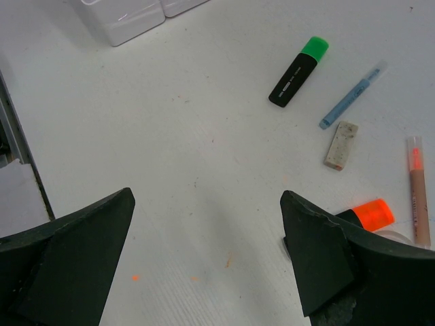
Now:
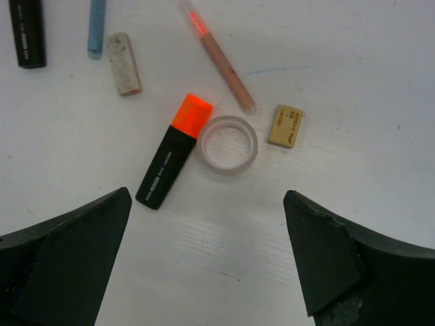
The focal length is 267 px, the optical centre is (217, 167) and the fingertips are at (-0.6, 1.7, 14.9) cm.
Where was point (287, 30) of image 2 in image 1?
out of view
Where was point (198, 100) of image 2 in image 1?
[387, 209]
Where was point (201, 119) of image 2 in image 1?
[379, 223]
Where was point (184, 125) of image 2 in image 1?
[363, 217]
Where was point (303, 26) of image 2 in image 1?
out of view
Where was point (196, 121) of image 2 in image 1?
[375, 222]
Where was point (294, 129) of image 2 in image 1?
out of view
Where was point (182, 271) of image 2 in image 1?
out of view
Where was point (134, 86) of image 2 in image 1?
[342, 164]
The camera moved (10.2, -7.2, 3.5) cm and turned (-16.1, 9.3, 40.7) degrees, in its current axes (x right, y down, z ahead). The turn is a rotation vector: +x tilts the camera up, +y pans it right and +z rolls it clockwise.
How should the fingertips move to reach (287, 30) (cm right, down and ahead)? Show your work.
In image 1: out of view, so can't triangulate
Estimated depth ~ 23.4 cm
Right of the camera = (x - centre x) * depth / focal length = (287 - 217) * 23.4 / 267 = 6.1 cm
Down from the camera = (y - centre y) * depth / focal length = (30 - 167) * 23.4 / 267 = -12.0 cm
Offset = (right, down, depth) - fingertips = (6.1, -12.0, 23.4) - (-0.6, 1.7, 14.9) = (6.7, -13.7, 8.5) cm
Would closing now pinch that exact spot? no
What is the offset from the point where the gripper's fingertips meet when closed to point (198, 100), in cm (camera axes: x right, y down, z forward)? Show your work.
In image 1: (387, 209)
Lens distortion: small
Without the rotation = (387, 209) rotated by (16.1, -9.3, -40.7) degrees = (303, 36)
Parallax in x = 303 - 198 = 105 px
Pixels from centre = 303 - 217 = 86 px
Depth = (focal length * move right - pixels from centre * move ahead) / parallax = (267 * 10.2 - 86 * 3.5) / 105 = (2723.4 - 301) / 105 = 2422.4 / 105 = 23.1 cm
Right of the camera = (x - centre x) * depth / focal length = (198 - 217) * 23.1 / 267 = -1.6 cm
Down from the camera = (y - centre y) * depth / focal length = (100 - 167) * 23.1 / 267 = -5.8 cm
Offset = (right, down, depth) - fingertips = (-1.6, -5.8, 23.1) - (-0.6, 1.7, 14.9) = (-1.0, -7.5, 8.2) cm
Would closing now pinch that exact spot? no
